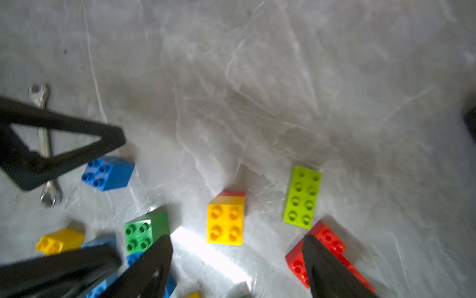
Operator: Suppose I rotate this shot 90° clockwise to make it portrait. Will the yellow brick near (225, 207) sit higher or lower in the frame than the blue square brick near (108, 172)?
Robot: lower
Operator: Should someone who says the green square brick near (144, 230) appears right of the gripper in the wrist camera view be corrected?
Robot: yes
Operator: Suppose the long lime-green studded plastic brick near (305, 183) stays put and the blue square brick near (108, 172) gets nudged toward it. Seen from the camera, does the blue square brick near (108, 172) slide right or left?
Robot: right
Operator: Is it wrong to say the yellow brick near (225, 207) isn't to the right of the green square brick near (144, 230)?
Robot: yes
